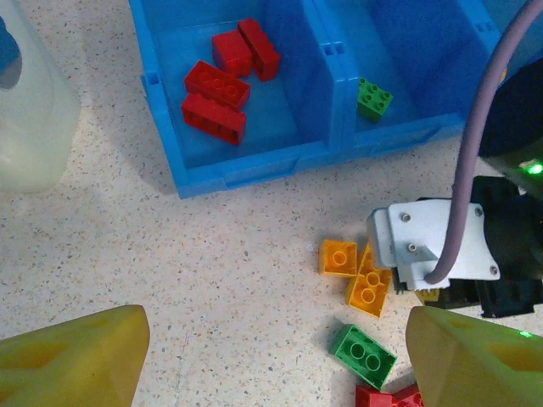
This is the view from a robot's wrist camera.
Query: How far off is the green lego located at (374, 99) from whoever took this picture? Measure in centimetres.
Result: About 37.0cm from the camera.
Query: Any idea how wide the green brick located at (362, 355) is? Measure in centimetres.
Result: roughly 3.2cm
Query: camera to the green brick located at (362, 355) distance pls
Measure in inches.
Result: Maybe 11.1in.
